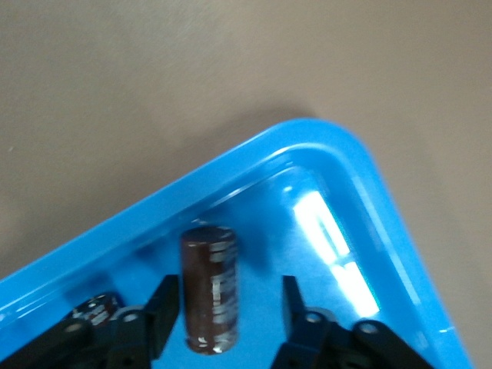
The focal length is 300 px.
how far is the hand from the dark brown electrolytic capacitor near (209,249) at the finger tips That's about 0.04 m.
